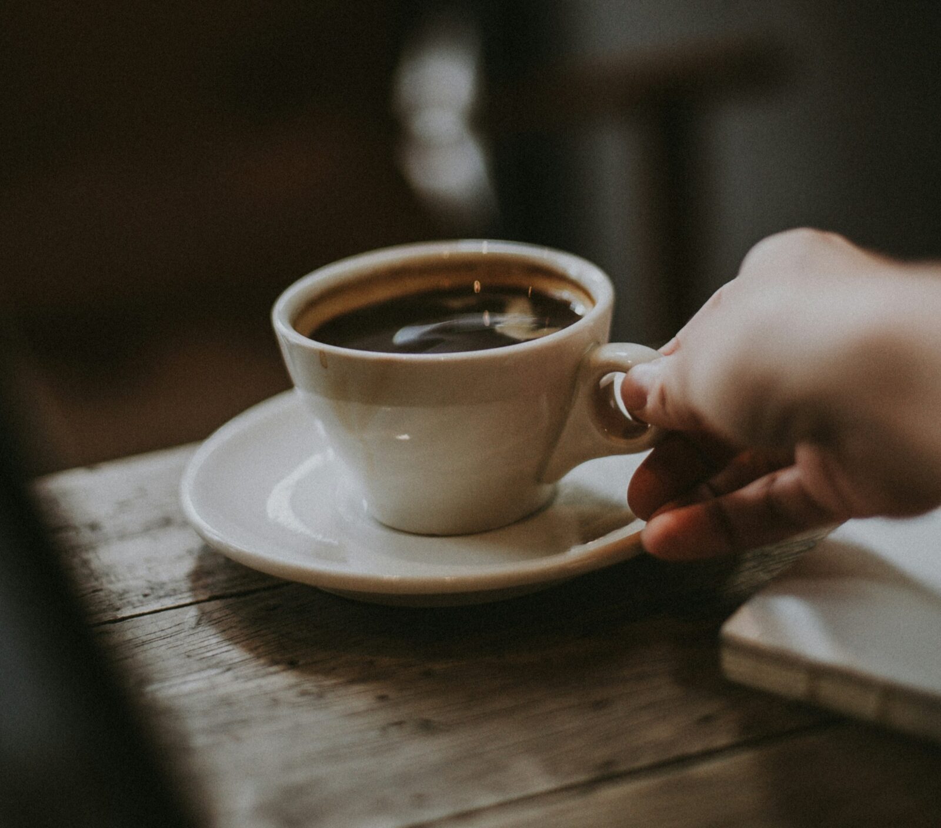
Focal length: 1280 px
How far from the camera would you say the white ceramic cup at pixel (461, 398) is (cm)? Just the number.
33.5
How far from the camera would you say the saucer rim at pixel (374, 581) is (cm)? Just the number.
31.8
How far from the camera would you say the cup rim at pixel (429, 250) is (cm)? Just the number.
41.5
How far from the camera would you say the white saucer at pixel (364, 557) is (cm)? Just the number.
34.9
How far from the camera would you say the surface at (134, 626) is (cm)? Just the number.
34.7
